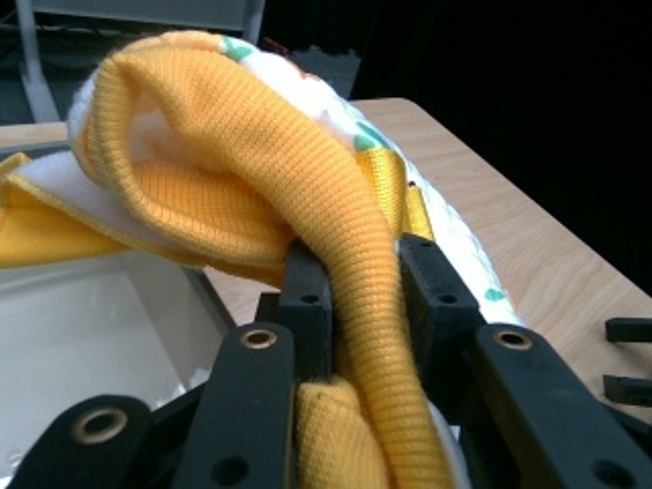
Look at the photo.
nearest pick (pixel (27, 288), pixel (337, 276)): Pixel (337, 276).
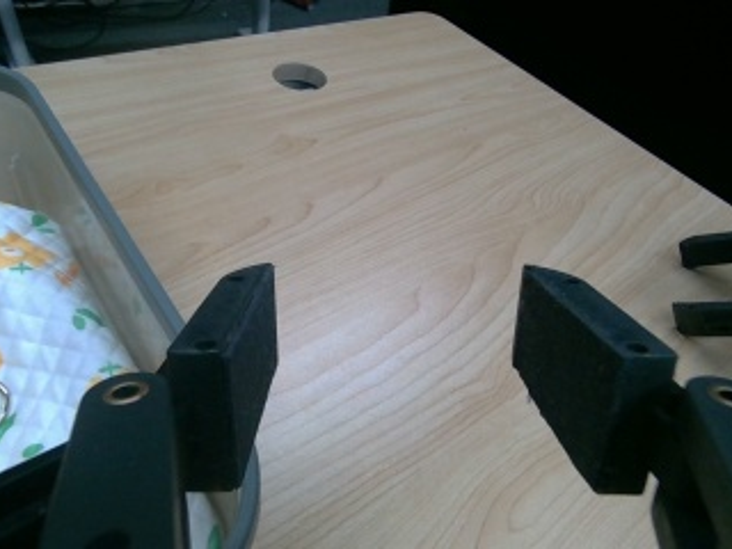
nearest pick (pixel (696, 396), pixel (30, 74)): Pixel (696, 396).
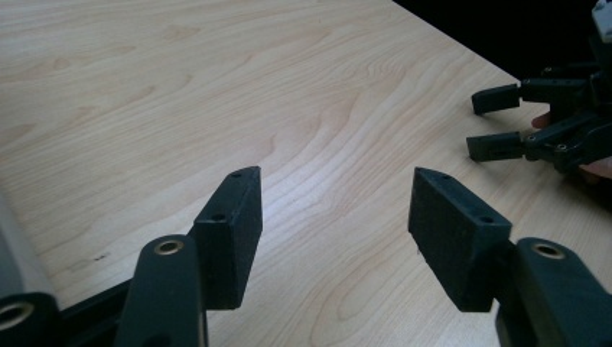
nearest pick (pixel (279, 151), pixel (168, 250)): Pixel (168, 250).
